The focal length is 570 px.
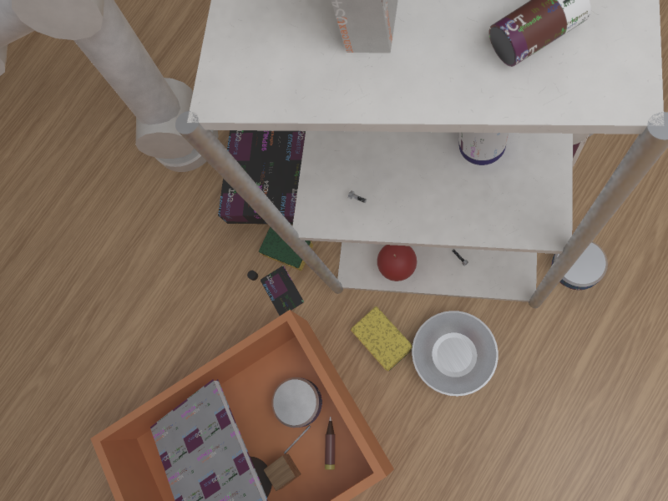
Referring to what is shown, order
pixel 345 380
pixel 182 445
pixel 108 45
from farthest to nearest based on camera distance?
pixel 345 380 > pixel 182 445 > pixel 108 45

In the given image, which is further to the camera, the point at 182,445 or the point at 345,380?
the point at 345,380

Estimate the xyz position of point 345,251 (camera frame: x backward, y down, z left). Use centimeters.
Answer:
(-106.9, 0.2, -2.1)

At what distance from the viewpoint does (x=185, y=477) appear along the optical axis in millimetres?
909

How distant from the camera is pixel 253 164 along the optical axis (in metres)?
1.11

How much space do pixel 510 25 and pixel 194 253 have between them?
34.27 inches

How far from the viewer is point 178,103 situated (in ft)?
3.57

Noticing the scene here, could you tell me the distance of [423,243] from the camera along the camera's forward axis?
0.72 meters

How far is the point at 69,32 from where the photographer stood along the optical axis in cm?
78.5

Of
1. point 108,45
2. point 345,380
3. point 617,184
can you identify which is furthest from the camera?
point 345,380

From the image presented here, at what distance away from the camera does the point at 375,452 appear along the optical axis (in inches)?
34.66

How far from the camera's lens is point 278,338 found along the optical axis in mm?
1004

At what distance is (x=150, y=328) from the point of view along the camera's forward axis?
3.669 feet

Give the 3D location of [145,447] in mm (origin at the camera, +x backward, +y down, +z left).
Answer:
(-1051, 366, 349)

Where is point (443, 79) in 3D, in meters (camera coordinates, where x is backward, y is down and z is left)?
(-0.425, -0.128, -0.082)

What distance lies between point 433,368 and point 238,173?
58.3 cm

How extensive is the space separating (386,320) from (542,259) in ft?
0.97

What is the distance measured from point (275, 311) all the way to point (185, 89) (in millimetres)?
471

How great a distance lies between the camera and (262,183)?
43.32 inches

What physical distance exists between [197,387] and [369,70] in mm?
720

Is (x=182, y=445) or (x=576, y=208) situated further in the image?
(x=576, y=208)

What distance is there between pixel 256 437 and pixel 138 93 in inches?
24.96
